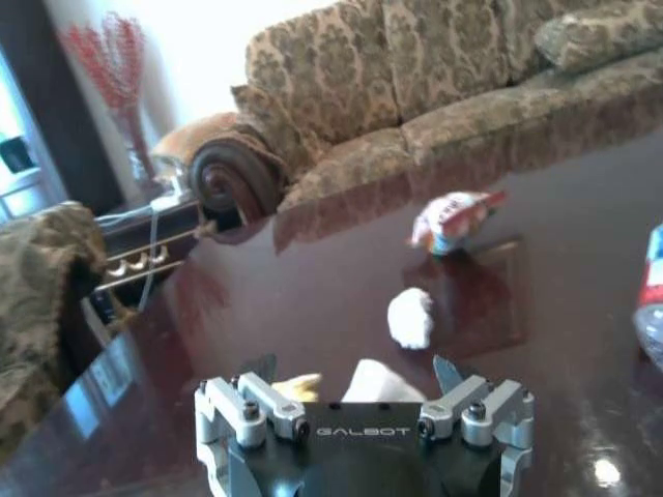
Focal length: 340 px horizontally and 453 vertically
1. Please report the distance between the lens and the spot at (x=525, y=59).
Roughly 1.53m
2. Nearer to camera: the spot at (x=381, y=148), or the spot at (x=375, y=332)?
The spot at (x=375, y=332)
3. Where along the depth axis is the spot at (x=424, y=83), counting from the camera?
Roughly 1.62m
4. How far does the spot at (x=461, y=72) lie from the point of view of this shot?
Roughly 1.58m
